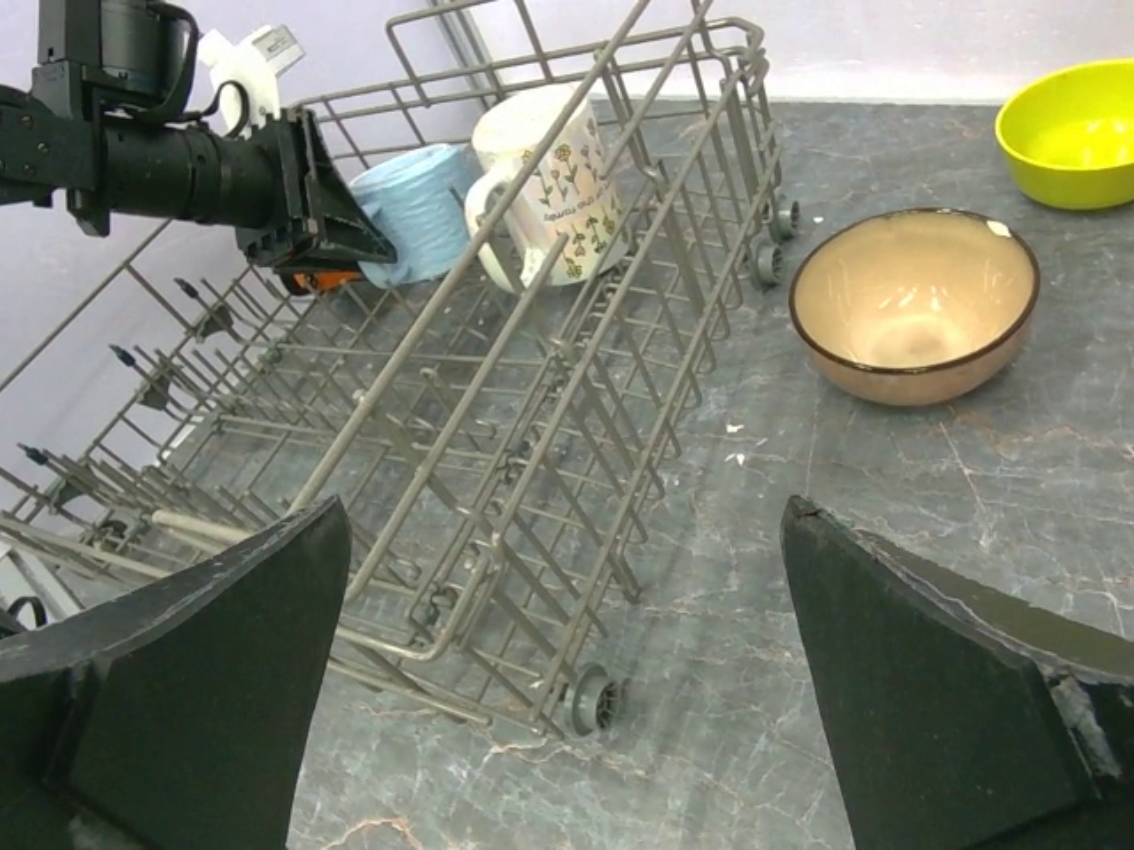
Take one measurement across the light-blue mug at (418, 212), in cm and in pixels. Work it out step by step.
Physical size: about 10.1 cm
Opposite edges: (410, 153), (428, 278)
Size in the image = sqrt((428 - 410)^2 + (278 - 153)^2) = 126 px
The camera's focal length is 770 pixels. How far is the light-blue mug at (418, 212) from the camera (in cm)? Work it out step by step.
Distance = focal length * physical size / size in the image = 770 * 10.1 / 126 = 61.7 cm
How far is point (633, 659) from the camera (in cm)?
42.3
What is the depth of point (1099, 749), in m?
0.06
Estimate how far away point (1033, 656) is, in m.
0.07
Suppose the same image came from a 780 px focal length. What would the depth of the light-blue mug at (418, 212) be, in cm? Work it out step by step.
Distance = focal length * physical size / size in the image = 780 * 10.1 / 126 = 62.5 cm
